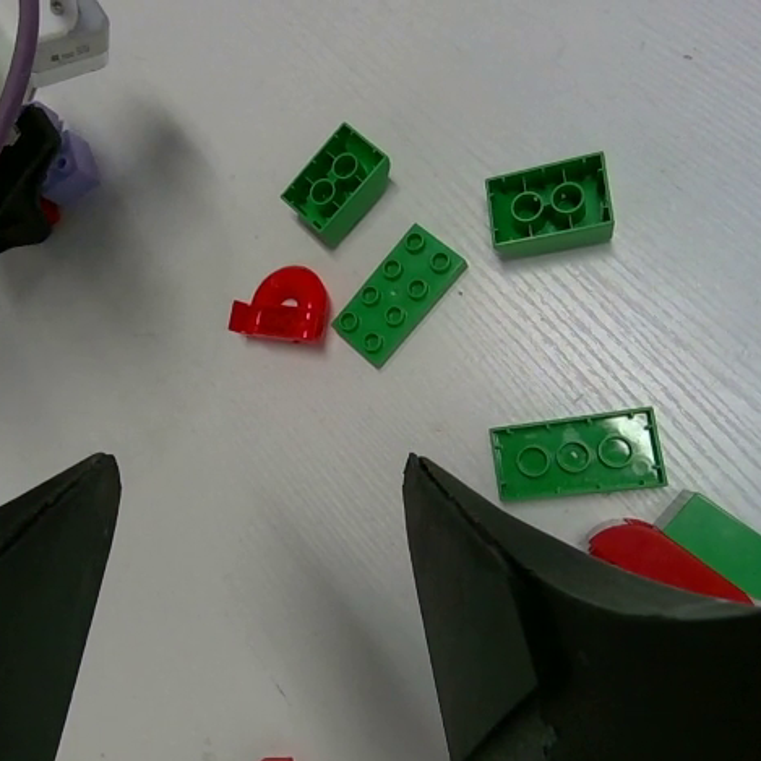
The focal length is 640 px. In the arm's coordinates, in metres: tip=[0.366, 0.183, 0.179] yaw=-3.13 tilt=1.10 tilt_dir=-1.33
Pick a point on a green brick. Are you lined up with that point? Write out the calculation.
Green brick: pixel (422, 266)
Spot straight below the gripper: (411, 487)
Gap right in the picture ~ 0.010 m
Gap up in the picture ~ 0.102 m
Picture right, in the arm's axes = (cos(yaw), sin(yaw)) = (cos(-3.13), sin(-3.13)) = (-1.000, -0.012)
Picture up, in the arm's axes = (-sin(yaw), cos(yaw)) = (0.012, -1.000)
Move = gap right * picture right + gap up * picture up = 0.010 * (-1.000, -0.012) + 0.102 * (0.012, -1.000) = (-0.009, -0.102) m
Target = tip + move = (0.366, 0.183) + (-0.009, -0.102) = (0.357, 0.081) m
Length of the move = sqrt((-0.009)**2 + (-0.102)**2) = 0.102 m
Lined up (within 0.02 m)? 0.102 >= 0.02, so no
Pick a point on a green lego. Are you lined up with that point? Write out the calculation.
Green lego: pixel (343, 182)
Spot straight below the gripper: (411, 487)
Gap right in the picture ~ -0.024 m
Gap up in the picture ~ 0.146 m
Picture right, in the arm's axes = (cos(yaw), sin(yaw)) = (cos(-3.13), sin(-3.13)) = (-1.000, -0.012)
Picture up, in the arm's axes = (-sin(yaw), cos(yaw)) = (0.012, -1.000)
Move = gap right * picture right + gap up * picture up = -0.024 * (-1.000, -0.012) + 0.146 * (0.012, -1.000) = (0.026, -0.146) m
Target = tip + move = (0.366, 0.183) + (0.026, -0.146) = (0.392, 0.037) m
Length of the move = sqrt(0.026**2 + (-0.146)**2) = 0.148 m
Lined up (within 0.02 m)? 0.148 >= 0.02, so no
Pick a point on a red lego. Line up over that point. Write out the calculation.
Red lego: pixel (266, 317)
Spot straight below the gripper: (411, 487)
Gap right in the picture ~ -0.068 m
Gap up in the picture ~ 0.085 m
Picture right, in the arm's axes = (cos(yaw), sin(yaw)) = (cos(-3.13), sin(-3.13)) = (-1.000, -0.012)
Picture up, in the arm's axes = (-sin(yaw), cos(yaw)) = (0.012, -1.000)
Move = gap right * picture right + gap up * picture up = -0.068 * (-1.000, -0.012) + 0.085 * (0.012, -1.000) = (0.069, -0.084) m
Target = tip + move = (0.366, 0.183) + (0.069, -0.084) = (0.435, 0.099) m
Length of the move = sqrt(0.069**2 + (-0.084)**2) = 0.109 m
Lined up to begin with (within 0.02 m)? 0.109 >= 0.02, so no
